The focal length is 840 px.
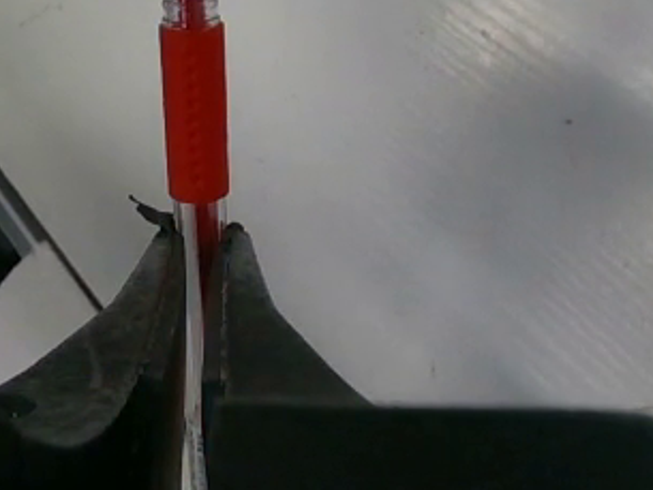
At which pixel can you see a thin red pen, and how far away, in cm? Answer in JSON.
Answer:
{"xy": [193, 78], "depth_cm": 12.7}

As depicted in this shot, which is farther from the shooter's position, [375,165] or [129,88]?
[129,88]

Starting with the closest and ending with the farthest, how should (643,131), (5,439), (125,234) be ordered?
(5,439) → (643,131) → (125,234)

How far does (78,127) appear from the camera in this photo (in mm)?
342

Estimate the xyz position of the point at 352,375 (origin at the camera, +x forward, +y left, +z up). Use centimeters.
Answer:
(27.0, -0.7, -4.0)

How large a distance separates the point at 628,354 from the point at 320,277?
0.311 feet

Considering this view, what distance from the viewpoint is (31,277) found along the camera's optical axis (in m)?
0.341

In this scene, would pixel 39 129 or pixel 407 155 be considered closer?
pixel 407 155

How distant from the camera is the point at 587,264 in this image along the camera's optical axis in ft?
0.786

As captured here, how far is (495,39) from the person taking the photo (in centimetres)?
25.8

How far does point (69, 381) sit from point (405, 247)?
19.1cm

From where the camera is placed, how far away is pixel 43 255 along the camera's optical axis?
34.0 centimetres

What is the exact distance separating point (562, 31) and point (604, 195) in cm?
5.0

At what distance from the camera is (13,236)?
1.145 ft

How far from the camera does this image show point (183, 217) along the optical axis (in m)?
0.140

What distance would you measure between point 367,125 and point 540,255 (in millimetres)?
70

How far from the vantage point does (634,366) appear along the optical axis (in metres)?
0.232

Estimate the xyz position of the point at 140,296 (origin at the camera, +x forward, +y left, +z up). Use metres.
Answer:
(0.110, 0.025, -0.007)
